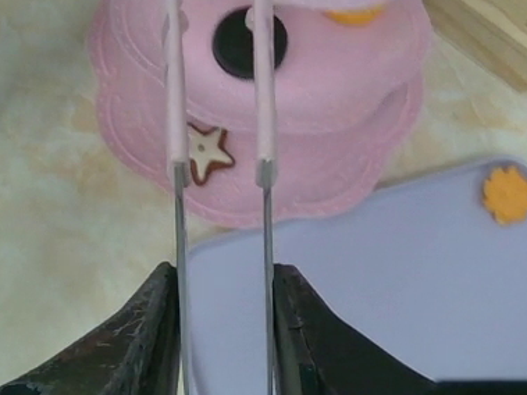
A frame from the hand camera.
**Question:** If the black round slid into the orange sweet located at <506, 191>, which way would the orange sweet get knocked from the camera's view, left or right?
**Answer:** right

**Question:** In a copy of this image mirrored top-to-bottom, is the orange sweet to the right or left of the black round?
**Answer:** right

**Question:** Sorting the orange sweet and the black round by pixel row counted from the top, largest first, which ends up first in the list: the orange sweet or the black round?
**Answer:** the orange sweet

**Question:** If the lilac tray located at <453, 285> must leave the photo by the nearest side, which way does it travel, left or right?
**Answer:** right

